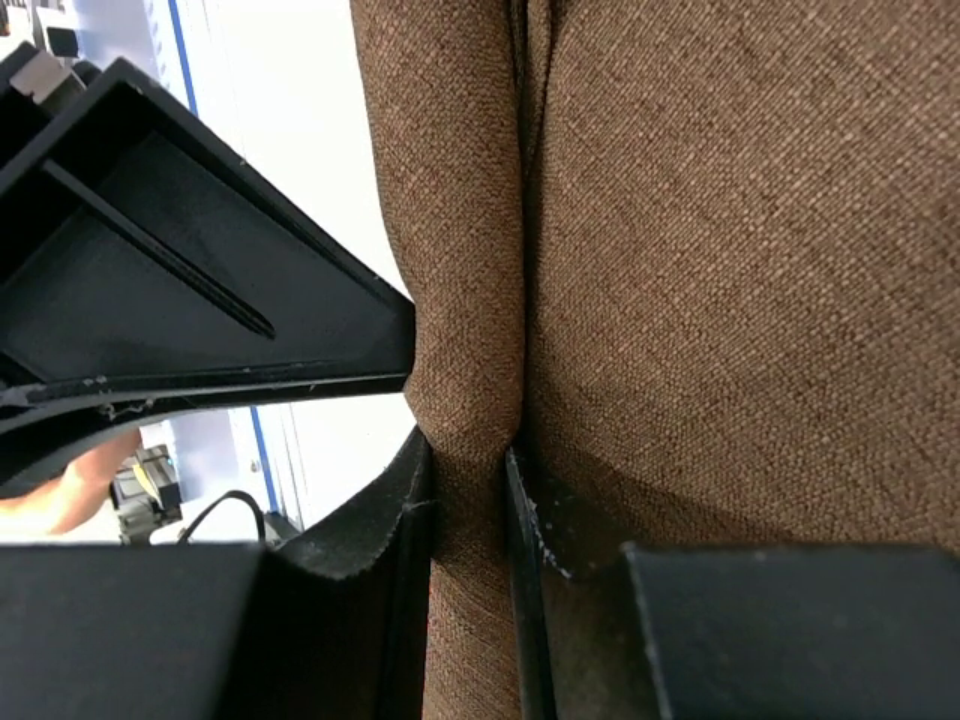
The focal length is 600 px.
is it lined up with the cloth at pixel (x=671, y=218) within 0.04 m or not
no
